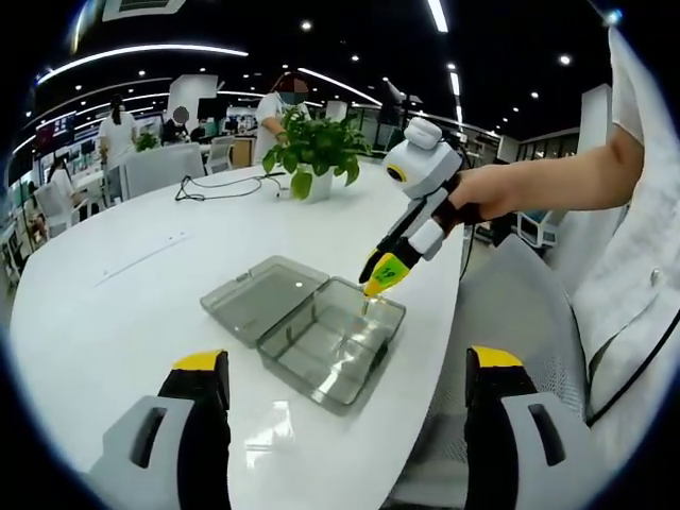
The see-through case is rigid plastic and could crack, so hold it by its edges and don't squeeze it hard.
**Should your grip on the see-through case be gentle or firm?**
gentle

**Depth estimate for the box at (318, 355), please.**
25 centimetres

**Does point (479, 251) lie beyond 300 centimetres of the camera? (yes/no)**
no

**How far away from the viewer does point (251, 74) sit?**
362 centimetres

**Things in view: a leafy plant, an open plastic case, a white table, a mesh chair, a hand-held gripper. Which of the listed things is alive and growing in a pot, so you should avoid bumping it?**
plant

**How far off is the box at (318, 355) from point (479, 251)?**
259 centimetres

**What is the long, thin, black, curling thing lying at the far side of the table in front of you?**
It is a cable.

